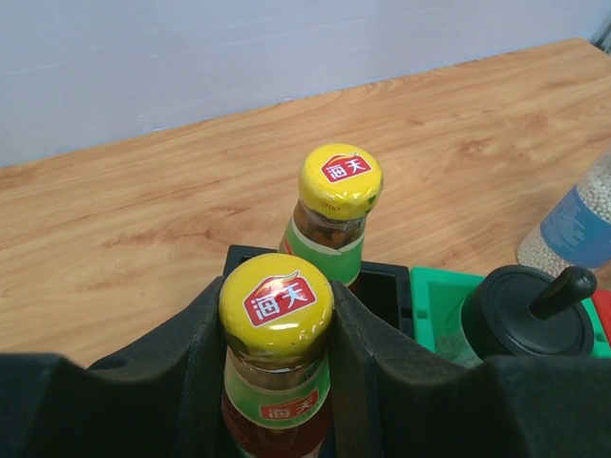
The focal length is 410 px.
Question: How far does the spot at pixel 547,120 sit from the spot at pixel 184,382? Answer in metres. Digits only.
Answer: 0.591

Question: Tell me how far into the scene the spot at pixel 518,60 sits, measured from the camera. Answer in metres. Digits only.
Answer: 0.619

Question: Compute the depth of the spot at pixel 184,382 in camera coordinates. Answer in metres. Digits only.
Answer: 0.069

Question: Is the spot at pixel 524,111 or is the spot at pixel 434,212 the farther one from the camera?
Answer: spot at pixel 524,111

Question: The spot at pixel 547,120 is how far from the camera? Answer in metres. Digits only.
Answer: 0.533

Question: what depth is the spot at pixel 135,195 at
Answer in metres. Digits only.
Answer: 0.387

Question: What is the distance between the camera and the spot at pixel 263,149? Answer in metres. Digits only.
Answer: 0.445

